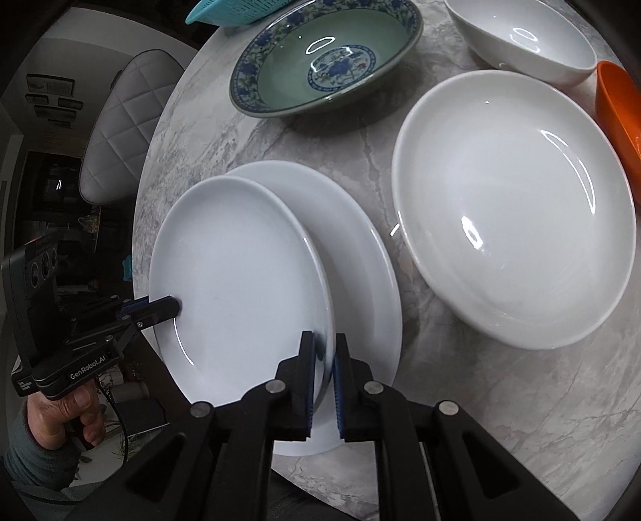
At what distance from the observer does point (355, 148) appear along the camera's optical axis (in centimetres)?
14.6

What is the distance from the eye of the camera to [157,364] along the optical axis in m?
1.974

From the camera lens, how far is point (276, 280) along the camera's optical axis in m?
0.145

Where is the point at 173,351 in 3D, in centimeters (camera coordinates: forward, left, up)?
(18.2, 13.2, -6.6)

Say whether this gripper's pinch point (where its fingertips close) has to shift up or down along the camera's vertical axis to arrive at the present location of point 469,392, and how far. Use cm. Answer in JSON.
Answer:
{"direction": "down", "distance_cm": 3.1}

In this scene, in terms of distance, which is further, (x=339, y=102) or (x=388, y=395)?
(x=339, y=102)

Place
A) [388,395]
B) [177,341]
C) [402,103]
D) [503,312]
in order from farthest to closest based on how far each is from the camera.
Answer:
1. [177,341]
2. [402,103]
3. [503,312]
4. [388,395]

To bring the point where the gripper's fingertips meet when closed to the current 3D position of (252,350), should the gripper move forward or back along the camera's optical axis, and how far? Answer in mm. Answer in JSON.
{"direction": "forward", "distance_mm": 32}

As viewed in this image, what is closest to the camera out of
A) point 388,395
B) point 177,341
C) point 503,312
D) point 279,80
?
point 388,395

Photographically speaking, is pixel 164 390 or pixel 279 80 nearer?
pixel 279 80

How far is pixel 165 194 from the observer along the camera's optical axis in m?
0.273

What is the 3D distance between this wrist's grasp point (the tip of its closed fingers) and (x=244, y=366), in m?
0.074

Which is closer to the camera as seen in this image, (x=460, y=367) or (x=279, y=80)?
(x=460, y=367)

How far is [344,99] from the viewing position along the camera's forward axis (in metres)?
0.105

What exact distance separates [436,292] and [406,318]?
0.038 meters

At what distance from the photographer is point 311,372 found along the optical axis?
9.2 centimetres

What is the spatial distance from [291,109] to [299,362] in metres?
0.125

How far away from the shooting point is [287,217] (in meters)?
0.118

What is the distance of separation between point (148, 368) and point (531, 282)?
3.049m

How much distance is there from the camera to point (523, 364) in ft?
0.324

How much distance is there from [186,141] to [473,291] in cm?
35.2

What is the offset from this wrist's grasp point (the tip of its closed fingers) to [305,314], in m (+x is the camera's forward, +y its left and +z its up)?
(0.006, 0.011, 0.016)

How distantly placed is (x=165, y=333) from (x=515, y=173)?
286 millimetres

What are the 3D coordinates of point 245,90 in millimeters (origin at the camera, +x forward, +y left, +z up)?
(139, 58, 140)

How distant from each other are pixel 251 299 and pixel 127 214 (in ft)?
11.226

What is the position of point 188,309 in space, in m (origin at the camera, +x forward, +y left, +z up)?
(0.184, 0.113, -0.027)

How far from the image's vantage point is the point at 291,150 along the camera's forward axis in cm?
17.1
